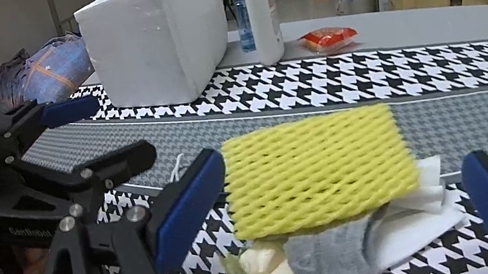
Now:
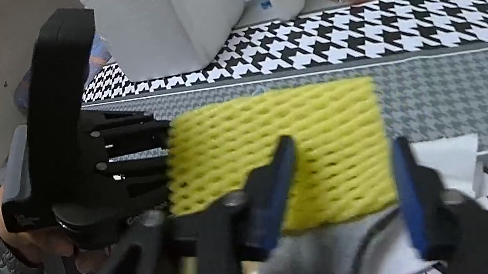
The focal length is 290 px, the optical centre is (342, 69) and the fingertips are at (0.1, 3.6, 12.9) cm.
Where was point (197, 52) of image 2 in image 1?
[189, 87]
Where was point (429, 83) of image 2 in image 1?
[398, 124]
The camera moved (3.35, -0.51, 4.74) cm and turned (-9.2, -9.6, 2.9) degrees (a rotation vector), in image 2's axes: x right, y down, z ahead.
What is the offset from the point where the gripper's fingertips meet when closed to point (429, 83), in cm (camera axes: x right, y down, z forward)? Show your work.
Match in image 1: (398, 124)
Lens distortion: small
Without the rotation = (398, 124) rotated by (9.2, 9.6, -2.9) degrees = (451, 74)
Parallax in x = 451 - 429 = 22 px
Pixels from centre = 451 - 342 = 109 px
Depth = (focal length * move right - pixels from centre * move ahead) / parallax = (290 * 3.35 - 109 * 4.74) / 22 = (971.5 - 516.66) / 22 = 454.84 / 22 = 20.7 cm
Right of the camera ≈ 6.4 cm
Down from the camera ≈ 1.1 cm
From the fingertips = (right, down, depth) - fingertips = (6.4, 1.1, 20.7) - (0.1, 3.6, 12.9) = (6.3, -2.5, 7.8) cm
If I closed now, would that point be between the fingertips? no
